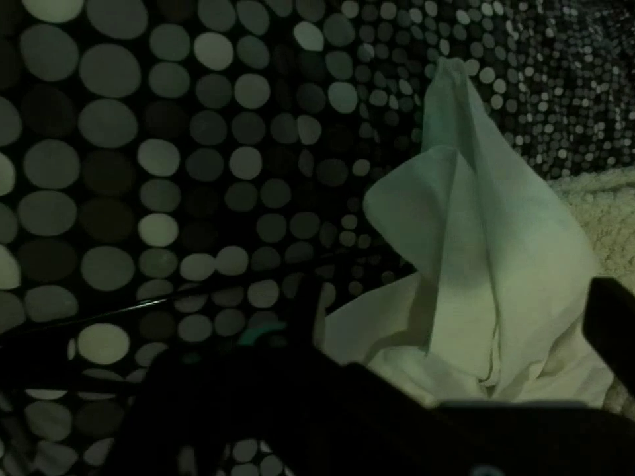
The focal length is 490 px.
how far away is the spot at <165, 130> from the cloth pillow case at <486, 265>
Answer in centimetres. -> 23.1
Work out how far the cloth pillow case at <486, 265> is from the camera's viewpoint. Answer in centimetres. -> 32.8
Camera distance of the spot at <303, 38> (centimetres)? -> 34.3
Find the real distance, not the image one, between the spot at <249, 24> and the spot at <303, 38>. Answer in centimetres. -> 3.9
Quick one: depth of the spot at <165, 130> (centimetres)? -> 31.9
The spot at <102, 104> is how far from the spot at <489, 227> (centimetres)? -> 25.7
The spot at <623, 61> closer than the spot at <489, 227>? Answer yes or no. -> no
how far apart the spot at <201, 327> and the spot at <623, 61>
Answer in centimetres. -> 48.1
